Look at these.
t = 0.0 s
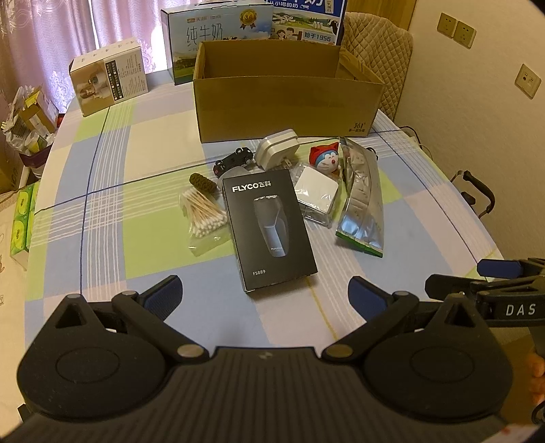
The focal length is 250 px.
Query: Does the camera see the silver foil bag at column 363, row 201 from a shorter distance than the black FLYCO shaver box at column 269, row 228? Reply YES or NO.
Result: NO
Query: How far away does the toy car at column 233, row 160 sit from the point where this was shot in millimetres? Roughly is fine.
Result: 393 mm
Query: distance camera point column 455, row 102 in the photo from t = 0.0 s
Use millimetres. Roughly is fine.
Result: 690 mm
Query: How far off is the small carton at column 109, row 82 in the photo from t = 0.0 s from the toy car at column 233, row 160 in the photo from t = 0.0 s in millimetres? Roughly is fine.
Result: 397 mm
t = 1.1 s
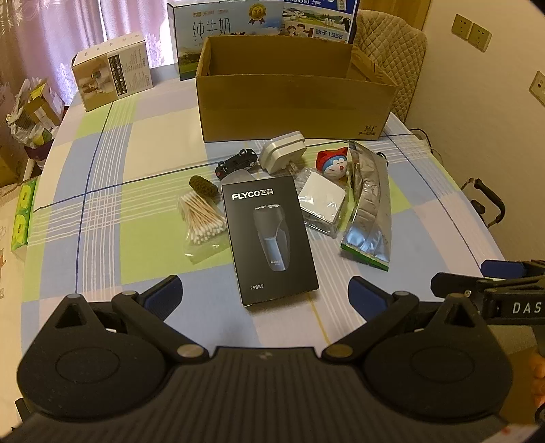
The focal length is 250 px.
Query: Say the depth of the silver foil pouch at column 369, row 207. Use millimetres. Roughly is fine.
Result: 295 mm
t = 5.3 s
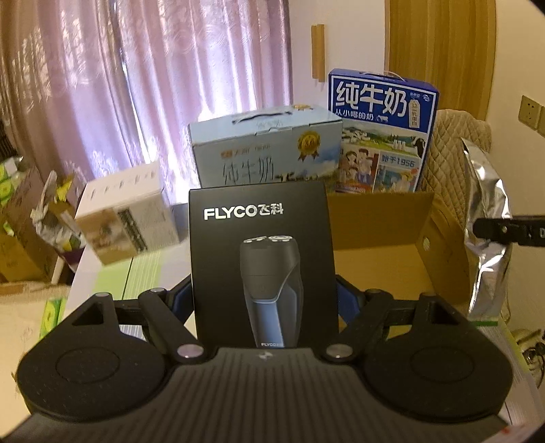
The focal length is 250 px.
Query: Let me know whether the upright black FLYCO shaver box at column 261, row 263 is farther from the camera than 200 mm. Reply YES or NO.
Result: NO
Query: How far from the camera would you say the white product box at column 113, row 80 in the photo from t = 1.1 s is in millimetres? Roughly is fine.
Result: 448 mm
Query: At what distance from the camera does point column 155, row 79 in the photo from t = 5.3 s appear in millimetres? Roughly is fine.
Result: 1070 mm
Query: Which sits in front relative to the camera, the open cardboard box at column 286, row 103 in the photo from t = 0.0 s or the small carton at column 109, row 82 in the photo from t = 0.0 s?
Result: The open cardboard box
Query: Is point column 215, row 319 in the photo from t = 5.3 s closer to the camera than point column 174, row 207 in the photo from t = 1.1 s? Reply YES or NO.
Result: YES
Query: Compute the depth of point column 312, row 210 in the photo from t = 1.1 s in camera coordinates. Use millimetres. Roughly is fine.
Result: 318 mm
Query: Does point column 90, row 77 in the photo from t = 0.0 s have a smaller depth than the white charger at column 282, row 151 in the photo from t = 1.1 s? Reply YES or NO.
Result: NO
